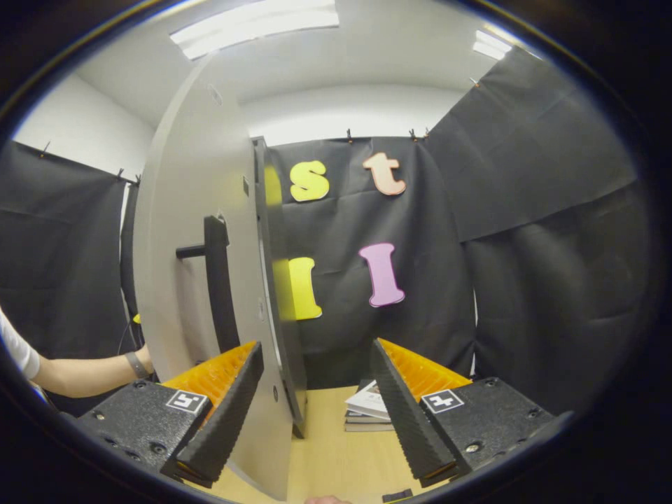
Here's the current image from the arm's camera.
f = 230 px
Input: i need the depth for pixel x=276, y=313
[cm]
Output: Its depth is about 39.4 centimeters.
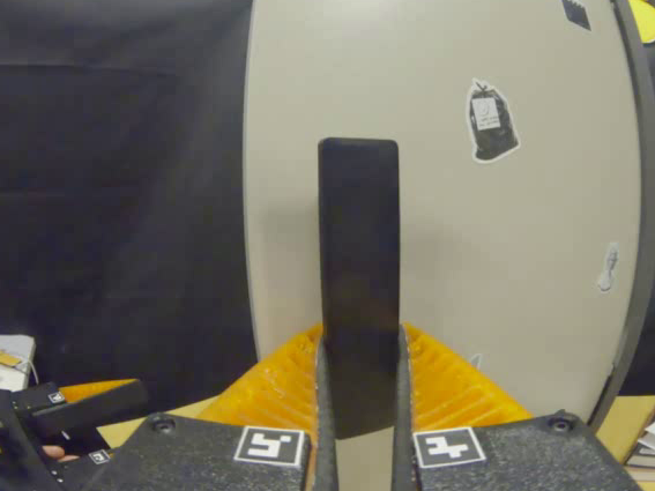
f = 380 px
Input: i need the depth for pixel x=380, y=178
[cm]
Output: Its depth is about 13.1 centimeters.
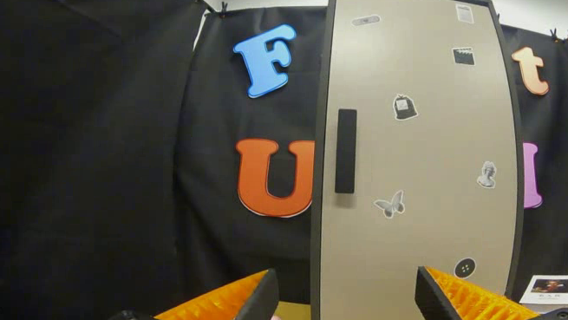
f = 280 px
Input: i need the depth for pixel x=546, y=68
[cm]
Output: Its depth is about 73.6 centimeters.
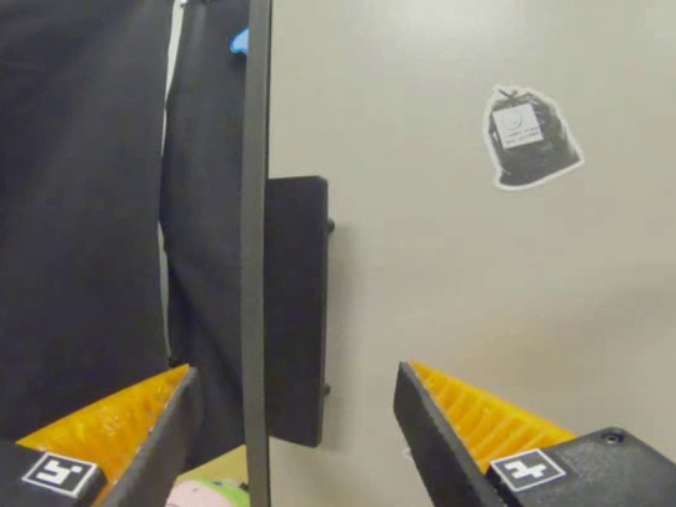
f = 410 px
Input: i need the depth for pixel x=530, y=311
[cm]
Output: Its depth is about 16.2 centimeters.
